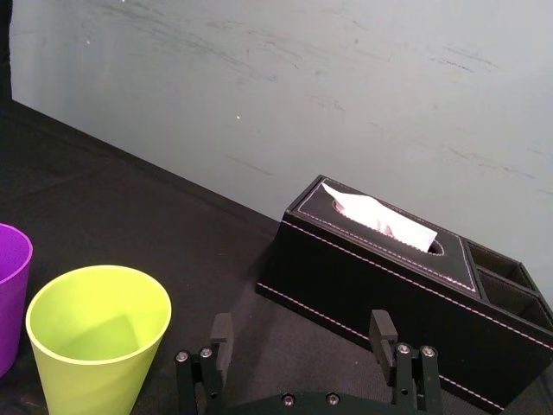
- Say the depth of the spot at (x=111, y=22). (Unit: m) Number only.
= 0.73
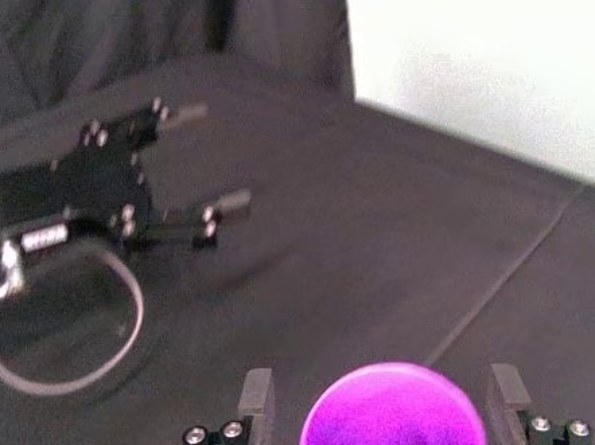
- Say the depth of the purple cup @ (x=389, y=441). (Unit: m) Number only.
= 0.23
